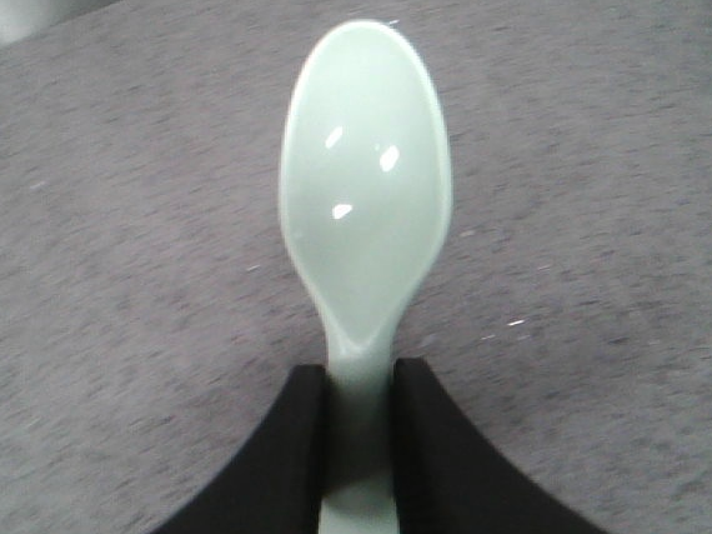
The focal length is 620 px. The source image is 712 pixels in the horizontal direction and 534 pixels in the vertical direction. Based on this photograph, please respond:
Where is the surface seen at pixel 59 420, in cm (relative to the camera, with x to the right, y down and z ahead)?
(-15.1, 7.8, 32.0)

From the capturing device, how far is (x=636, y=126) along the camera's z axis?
1.157 ft

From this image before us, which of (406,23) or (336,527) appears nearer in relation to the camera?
(336,527)

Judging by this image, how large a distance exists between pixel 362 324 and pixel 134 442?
234 millimetres

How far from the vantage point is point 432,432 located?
90 millimetres

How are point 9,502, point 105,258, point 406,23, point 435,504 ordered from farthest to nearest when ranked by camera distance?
point 406,23, point 105,258, point 9,502, point 435,504

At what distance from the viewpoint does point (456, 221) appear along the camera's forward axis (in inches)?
13.52

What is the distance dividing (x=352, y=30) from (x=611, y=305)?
237 millimetres

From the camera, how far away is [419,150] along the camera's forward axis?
0.433 ft

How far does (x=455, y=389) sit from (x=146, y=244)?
0.189 m

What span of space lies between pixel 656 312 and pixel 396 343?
131 millimetres

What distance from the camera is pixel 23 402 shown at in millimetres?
324

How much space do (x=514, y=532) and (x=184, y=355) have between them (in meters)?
0.283

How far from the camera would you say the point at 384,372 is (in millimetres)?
118

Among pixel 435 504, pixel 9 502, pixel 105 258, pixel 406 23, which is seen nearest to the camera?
pixel 435 504

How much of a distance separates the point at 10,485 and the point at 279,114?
24.6 centimetres

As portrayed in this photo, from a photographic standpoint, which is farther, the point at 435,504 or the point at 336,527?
the point at 336,527

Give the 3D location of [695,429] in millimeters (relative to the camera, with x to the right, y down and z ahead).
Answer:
(160, 77, 297)

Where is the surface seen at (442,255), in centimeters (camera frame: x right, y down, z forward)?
(4.7, -0.6, 33.7)

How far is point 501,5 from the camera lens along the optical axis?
39.7 centimetres

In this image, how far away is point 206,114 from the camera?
1.259 ft

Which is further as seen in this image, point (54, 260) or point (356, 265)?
point (54, 260)

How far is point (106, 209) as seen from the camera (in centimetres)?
36.3
